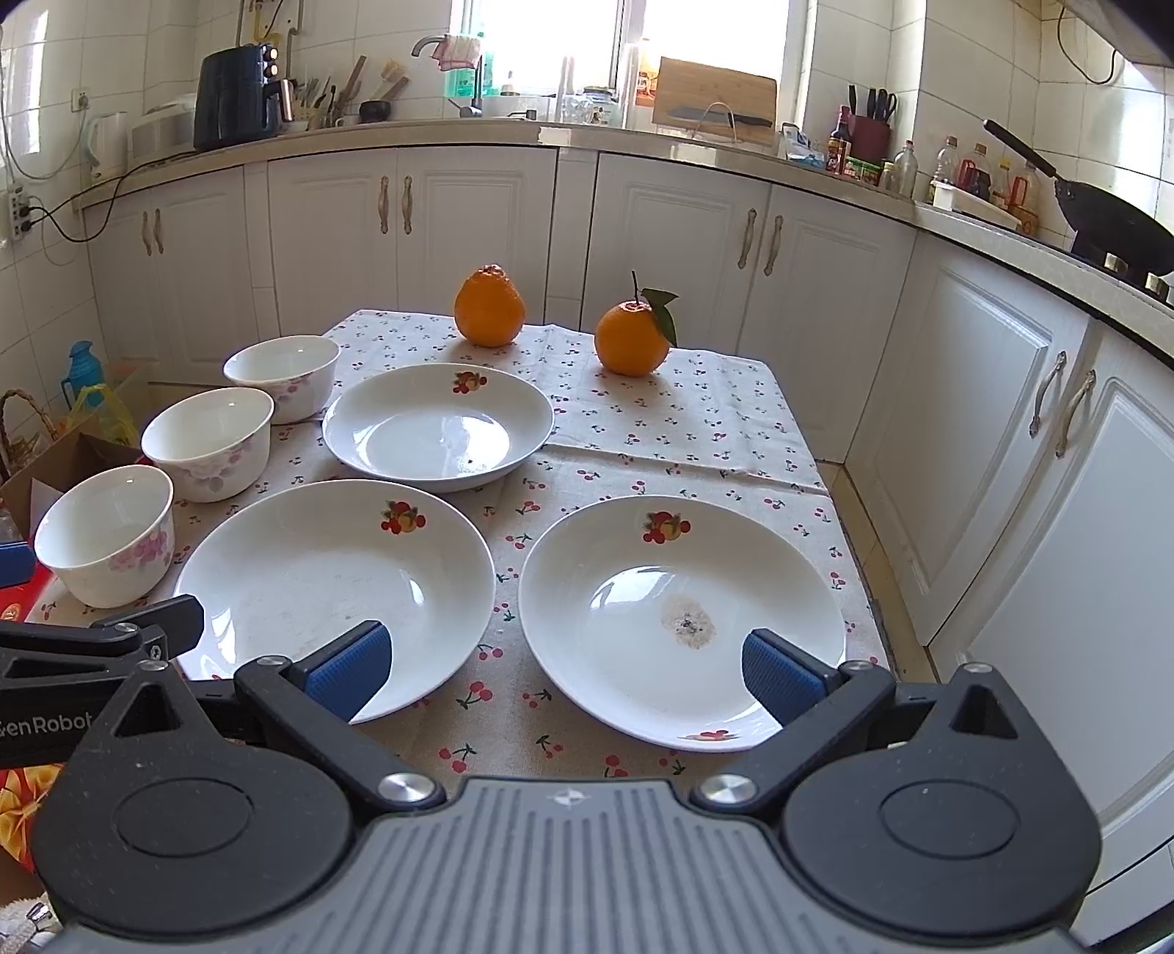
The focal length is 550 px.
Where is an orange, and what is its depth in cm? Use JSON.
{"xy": [486, 310], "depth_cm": 56.8}
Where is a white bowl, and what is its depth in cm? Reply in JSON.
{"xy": [202, 459], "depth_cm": 30.0}
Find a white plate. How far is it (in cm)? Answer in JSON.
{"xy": [312, 561], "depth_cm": 30.4}
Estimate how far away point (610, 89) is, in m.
1.215
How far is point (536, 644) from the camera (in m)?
0.251
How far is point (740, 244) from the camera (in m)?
1.063
